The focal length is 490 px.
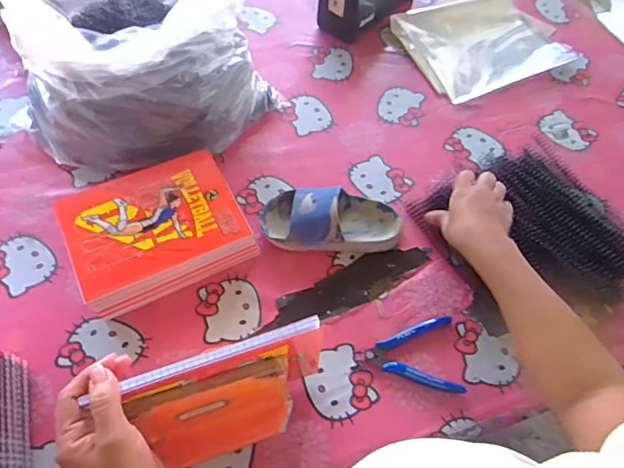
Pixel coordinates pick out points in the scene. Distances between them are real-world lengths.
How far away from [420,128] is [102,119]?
17.65 inches

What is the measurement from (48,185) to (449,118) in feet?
1.94

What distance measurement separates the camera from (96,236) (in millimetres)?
570

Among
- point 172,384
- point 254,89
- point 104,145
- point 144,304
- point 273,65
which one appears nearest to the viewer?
point 172,384

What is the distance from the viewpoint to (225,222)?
0.59 metres

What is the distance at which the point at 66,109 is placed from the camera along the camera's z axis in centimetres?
61.1

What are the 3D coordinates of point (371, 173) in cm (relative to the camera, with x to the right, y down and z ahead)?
(8.4, -8.6, 70.0)

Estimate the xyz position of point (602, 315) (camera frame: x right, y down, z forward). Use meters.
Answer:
(0.352, 0.099, 0.596)

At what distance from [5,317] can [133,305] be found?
15.0 cm

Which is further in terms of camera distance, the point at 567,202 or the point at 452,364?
the point at 567,202

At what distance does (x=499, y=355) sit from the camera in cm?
57.1

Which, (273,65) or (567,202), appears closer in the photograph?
(567,202)

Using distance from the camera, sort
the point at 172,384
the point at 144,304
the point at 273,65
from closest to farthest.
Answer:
1. the point at 172,384
2. the point at 144,304
3. the point at 273,65

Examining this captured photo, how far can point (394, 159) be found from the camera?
0.72 m

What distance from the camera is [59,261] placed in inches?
23.82

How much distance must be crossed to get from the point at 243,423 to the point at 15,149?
1.637 feet

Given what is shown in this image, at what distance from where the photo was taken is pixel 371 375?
0.55 metres

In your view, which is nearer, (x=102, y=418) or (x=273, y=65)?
(x=102, y=418)

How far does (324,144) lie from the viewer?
72.5 centimetres

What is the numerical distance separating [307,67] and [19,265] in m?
0.51

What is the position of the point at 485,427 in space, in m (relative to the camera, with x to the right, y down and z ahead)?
(0.186, 0.207, 0.528)

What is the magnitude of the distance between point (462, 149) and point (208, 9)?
1.323 feet

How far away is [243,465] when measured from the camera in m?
0.50
